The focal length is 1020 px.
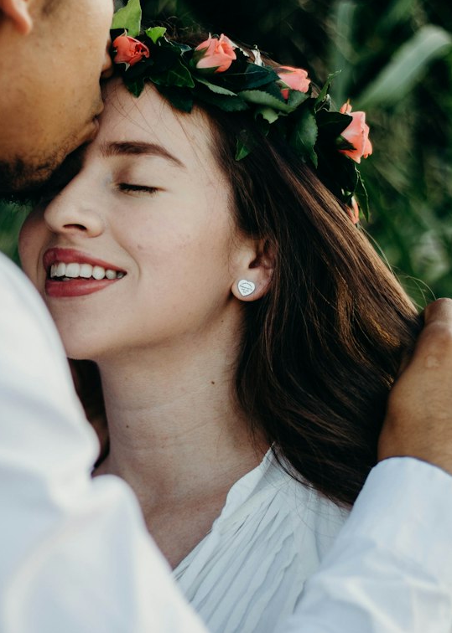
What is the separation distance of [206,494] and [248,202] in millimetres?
615

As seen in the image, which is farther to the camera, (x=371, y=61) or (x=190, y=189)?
(x=371, y=61)

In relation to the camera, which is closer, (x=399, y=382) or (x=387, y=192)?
(x=399, y=382)

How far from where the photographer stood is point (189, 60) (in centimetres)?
209

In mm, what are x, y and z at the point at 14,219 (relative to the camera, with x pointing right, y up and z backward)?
(-642, 295, -3049)

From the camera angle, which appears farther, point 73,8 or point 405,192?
point 405,192

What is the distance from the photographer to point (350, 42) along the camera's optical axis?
2745 mm

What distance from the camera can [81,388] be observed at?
8.27 feet

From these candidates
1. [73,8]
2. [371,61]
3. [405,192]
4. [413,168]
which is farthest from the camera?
[371,61]

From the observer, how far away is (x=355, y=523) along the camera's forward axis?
1.31 meters

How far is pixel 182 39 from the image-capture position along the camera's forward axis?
89.2 inches

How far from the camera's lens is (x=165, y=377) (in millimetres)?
2133

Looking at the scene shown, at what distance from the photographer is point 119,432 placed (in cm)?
222

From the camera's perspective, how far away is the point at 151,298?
78.6 inches

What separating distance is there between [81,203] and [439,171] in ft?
6.15

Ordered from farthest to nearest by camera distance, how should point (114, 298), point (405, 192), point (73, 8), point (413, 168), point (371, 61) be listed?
point (371, 61) → point (413, 168) → point (405, 192) → point (114, 298) → point (73, 8)

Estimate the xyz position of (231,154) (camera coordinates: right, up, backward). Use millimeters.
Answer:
(10, 341, -2138)

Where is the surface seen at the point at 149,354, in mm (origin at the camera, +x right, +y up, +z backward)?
(-160, -80, -2116)

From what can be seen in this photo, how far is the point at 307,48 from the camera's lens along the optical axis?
4.10m

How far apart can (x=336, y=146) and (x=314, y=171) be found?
0.07m

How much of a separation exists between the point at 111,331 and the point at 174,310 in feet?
0.47

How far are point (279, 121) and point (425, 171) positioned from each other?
146 cm

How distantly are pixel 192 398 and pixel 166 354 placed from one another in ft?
0.36
